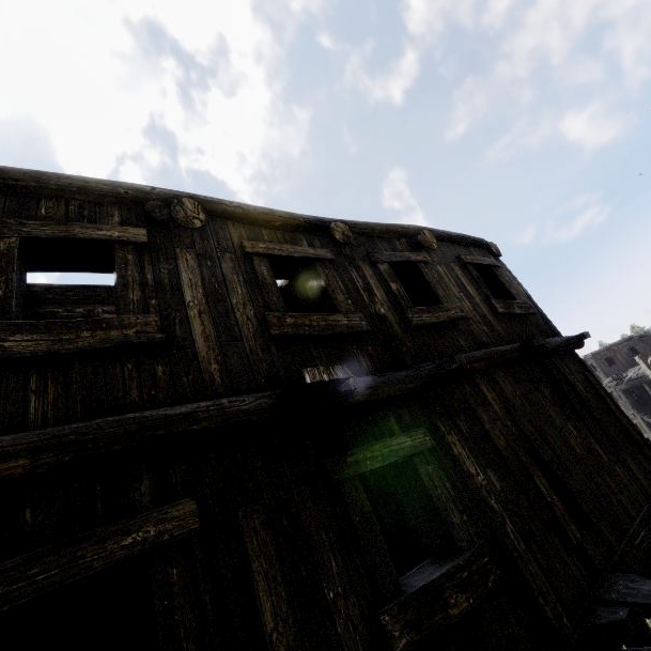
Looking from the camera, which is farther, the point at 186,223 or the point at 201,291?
the point at 186,223

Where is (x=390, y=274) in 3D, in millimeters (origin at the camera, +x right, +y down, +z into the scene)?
(1021, -802, 5333)

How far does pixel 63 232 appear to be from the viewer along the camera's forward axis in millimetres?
3174

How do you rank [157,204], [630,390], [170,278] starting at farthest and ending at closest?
[630,390] → [157,204] → [170,278]

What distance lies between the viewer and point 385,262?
5462 millimetres

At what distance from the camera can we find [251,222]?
466 centimetres

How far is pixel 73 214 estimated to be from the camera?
344cm

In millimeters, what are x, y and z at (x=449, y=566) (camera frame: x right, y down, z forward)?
(1065, 2061, 2930)

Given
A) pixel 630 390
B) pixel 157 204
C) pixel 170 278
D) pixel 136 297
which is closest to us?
pixel 136 297

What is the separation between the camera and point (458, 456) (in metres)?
3.76

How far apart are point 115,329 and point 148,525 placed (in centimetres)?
154

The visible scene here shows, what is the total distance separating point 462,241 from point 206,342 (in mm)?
6101

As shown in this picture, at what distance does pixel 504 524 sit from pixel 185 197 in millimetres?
5087

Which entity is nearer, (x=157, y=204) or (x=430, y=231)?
(x=157, y=204)

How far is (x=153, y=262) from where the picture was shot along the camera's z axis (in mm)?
3536

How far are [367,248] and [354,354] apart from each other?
2.23 meters

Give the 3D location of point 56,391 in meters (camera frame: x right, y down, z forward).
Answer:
(-1.93, 0.47, 2.46)

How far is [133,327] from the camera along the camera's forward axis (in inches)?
116

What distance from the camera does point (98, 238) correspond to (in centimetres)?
329

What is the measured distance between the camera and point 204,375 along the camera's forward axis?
3.04m

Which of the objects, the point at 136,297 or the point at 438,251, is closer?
the point at 136,297

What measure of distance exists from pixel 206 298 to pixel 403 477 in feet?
9.12

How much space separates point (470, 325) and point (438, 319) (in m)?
0.81
